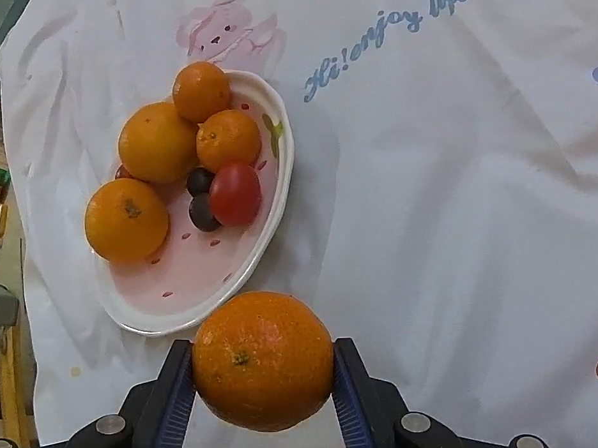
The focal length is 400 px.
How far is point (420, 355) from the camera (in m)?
0.158
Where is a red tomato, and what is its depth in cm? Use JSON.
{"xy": [234, 196], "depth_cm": 23.4}
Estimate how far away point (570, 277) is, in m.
0.128
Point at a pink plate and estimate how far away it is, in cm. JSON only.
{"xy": [167, 293], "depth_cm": 27.5}
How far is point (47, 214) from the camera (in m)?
0.378
